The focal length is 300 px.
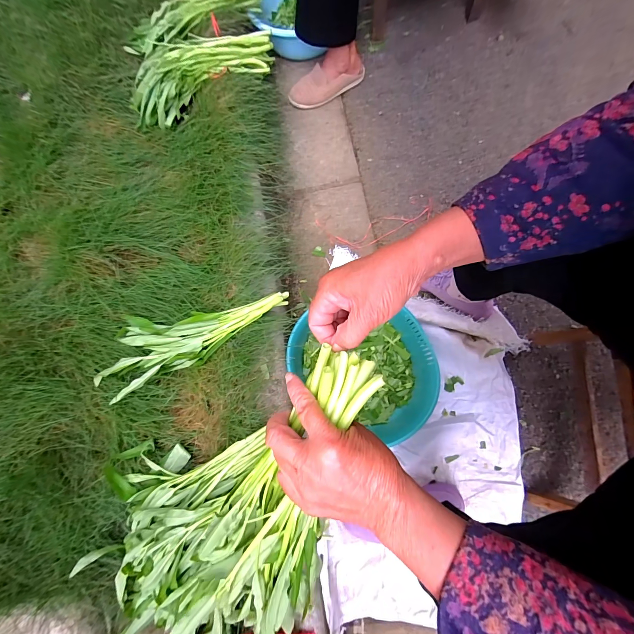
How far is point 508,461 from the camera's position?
629 mm

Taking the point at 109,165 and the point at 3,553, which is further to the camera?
the point at 109,165

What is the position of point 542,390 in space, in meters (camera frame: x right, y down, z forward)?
(0.499, 0.162, 0.659)

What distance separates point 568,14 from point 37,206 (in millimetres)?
1559

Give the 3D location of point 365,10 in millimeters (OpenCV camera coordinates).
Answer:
(157, -984, 954)

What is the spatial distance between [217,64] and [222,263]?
554mm

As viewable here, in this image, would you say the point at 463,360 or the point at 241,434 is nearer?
the point at 241,434

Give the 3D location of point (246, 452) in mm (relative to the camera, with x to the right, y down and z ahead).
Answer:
(-127, 244, 537)

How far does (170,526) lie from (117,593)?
23.8cm

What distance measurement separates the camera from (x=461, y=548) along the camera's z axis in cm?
20.6

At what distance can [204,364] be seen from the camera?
24.99 inches

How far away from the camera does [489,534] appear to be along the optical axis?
0.709 ft

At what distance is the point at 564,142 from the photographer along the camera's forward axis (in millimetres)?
224

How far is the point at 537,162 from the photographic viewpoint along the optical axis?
22.9 centimetres

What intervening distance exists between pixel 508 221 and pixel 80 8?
1.47m

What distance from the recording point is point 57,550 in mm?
558

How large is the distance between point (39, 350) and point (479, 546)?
0.86 meters

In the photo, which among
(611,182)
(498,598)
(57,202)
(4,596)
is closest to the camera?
(498,598)

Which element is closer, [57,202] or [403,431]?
[403,431]

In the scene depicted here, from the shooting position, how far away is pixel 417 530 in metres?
0.22

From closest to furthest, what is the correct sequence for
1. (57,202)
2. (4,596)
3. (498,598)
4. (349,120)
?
1. (498,598)
2. (4,596)
3. (57,202)
4. (349,120)

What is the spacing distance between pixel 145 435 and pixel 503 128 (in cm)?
115.0

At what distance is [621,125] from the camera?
0.693 ft
